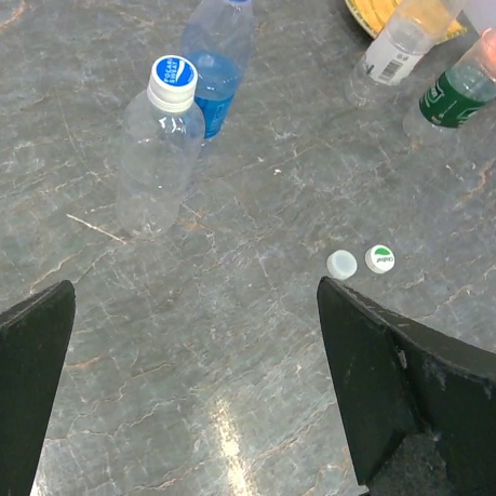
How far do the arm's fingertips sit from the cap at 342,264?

~14.4in

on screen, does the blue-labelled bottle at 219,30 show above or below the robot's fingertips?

above

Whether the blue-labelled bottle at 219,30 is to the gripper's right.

yep

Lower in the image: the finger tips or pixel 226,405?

pixel 226,405

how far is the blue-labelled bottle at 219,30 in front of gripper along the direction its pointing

~10.7in

